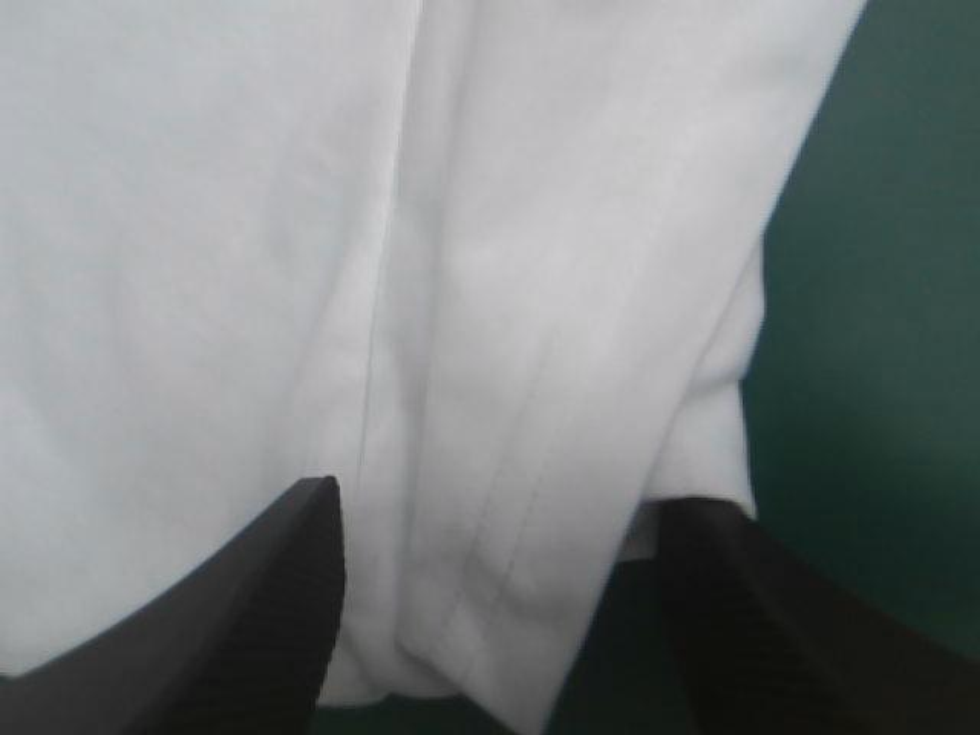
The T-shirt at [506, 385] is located 0.03 m from the end effector's fingertips.
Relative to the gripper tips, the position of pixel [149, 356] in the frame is higher.
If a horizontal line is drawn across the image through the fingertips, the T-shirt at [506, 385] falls above it.
